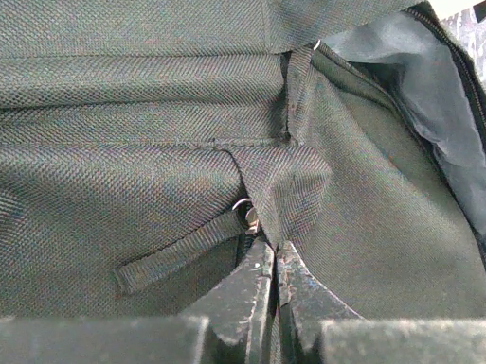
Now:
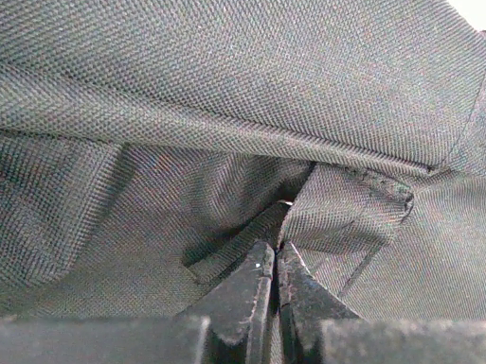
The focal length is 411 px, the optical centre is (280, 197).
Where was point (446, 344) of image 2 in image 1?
on the gripper
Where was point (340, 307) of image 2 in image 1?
on the gripper
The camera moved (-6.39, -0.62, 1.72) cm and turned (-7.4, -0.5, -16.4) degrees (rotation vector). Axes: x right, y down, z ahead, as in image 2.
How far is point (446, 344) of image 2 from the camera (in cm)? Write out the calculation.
Same point in image 1: it moves with the camera, so can't triangulate
Estimated depth ≈ 3.2 cm
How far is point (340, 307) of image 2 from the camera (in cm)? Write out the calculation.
Same point in image 1: it moves with the camera, so can't triangulate
Estimated depth ≈ 8.4 cm
